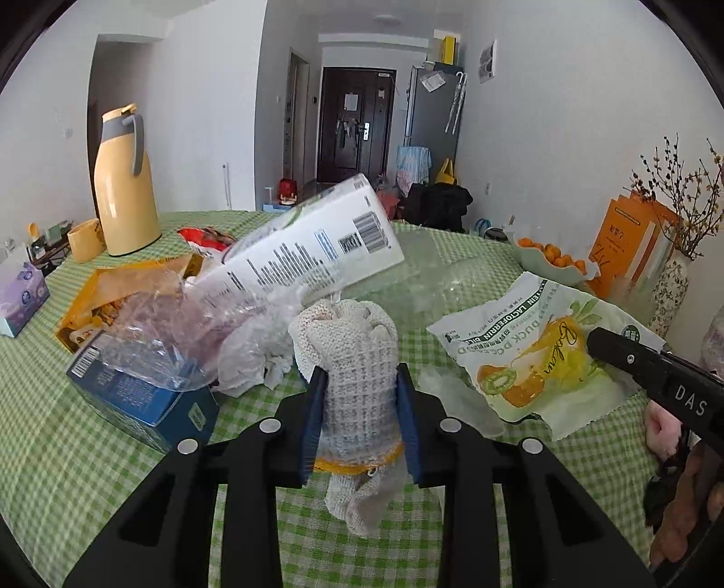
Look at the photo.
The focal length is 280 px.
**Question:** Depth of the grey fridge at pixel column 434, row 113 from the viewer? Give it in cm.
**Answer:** 229.7 centimeters.

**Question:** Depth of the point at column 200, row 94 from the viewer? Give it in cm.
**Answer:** 190.9 centimeters.

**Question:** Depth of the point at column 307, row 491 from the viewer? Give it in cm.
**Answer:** 15.4 centimeters.

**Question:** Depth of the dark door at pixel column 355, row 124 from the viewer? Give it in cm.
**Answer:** 392.5 centimeters.

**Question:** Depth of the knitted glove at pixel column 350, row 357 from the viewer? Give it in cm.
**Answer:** 11.1 centimeters.

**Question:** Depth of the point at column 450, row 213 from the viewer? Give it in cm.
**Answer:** 164.1 centimeters.

